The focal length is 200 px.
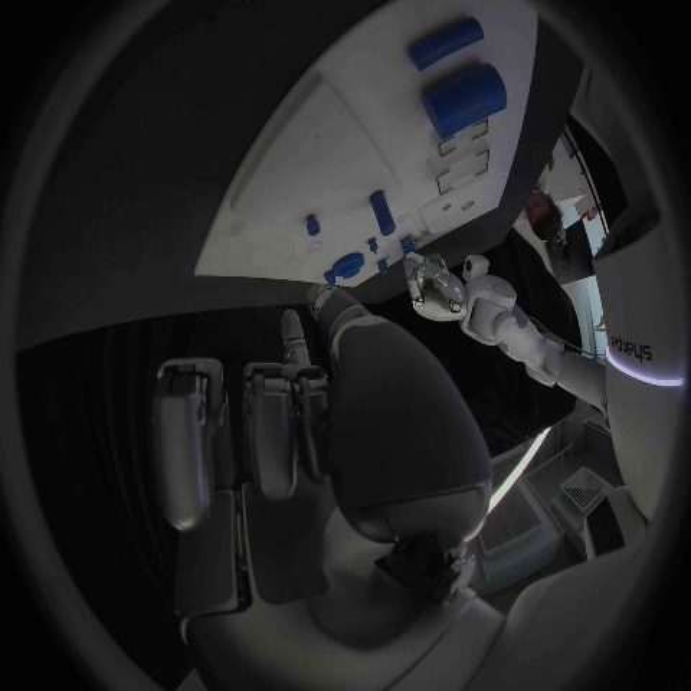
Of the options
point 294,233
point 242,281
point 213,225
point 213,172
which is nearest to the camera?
point 213,172

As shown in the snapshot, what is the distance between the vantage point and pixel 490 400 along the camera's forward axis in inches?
39.00

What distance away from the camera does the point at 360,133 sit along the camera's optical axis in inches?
4.26

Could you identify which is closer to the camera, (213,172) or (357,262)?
(213,172)

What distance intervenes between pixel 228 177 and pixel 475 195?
334 millimetres

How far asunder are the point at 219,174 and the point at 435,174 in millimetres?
207

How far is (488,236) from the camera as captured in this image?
45.2 centimetres

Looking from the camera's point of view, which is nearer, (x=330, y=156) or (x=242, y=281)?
(x=330, y=156)

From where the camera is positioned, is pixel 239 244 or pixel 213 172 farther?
pixel 239 244

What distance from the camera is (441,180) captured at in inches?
6.50

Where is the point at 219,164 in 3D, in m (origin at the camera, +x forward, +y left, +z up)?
(0.105, 0.093, 0.111)

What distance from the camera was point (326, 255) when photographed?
0.297 meters

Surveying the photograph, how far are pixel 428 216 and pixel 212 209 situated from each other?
0.962 feet

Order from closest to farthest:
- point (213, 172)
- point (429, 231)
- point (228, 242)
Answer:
point (213, 172), point (228, 242), point (429, 231)

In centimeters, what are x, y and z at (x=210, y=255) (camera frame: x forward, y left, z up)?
(18.2, 14.9, 8.2)

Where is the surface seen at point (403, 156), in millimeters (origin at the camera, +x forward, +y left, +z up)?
(150, -62, 150)

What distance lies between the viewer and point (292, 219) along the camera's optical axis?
17.2 cm

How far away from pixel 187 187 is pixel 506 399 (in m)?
1.549

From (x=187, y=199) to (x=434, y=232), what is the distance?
381 mm

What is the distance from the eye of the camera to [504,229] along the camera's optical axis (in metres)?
0.418

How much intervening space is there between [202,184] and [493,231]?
2.120 ft

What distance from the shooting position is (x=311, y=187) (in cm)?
14.3

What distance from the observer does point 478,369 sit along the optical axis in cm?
102.3
